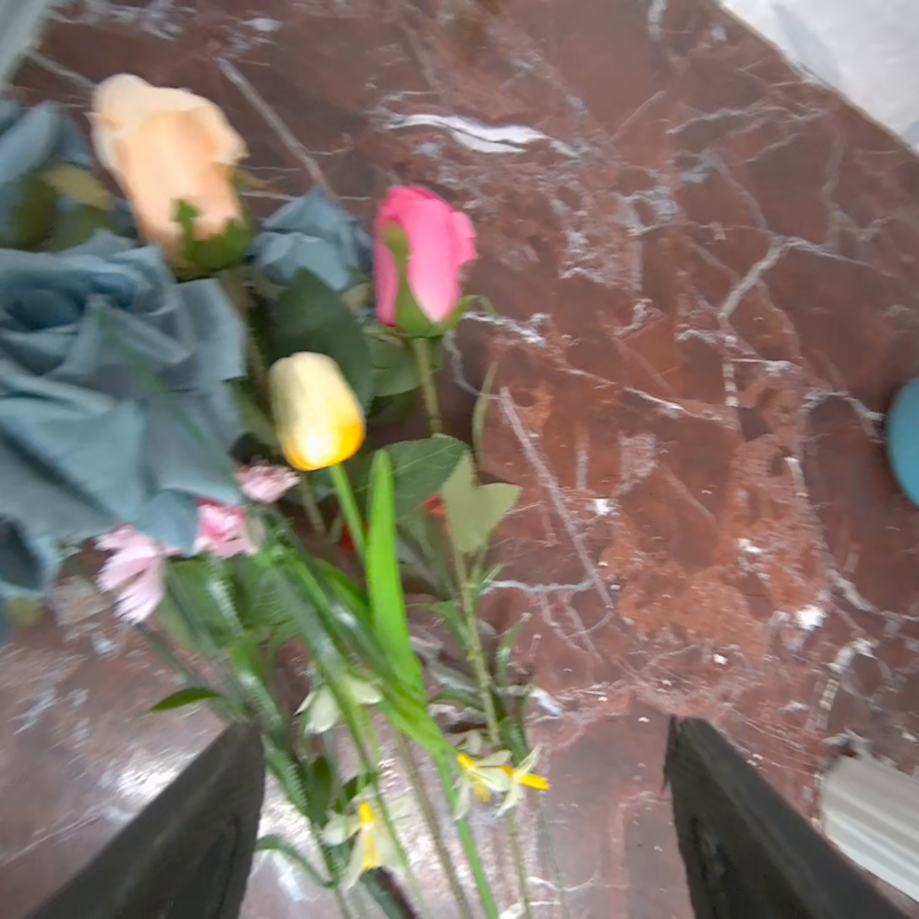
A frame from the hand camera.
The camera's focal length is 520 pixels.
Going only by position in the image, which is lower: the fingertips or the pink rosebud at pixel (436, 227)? the fingertips
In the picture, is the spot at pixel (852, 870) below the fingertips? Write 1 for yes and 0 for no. 1
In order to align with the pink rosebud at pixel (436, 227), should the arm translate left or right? left
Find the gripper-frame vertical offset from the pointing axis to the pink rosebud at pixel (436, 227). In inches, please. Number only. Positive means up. 2.8
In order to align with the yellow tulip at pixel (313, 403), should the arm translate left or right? left
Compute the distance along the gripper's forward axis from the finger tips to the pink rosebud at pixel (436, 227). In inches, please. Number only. 6.8
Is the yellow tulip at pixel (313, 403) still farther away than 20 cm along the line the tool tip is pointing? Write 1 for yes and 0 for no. 0
